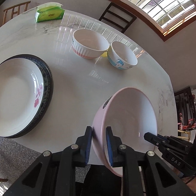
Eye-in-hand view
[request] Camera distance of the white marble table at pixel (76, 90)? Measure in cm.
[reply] 22.6 centimeters
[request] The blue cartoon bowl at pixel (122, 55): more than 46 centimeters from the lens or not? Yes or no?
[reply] no
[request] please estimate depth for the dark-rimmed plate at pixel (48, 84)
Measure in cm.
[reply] 17.4 centimeters
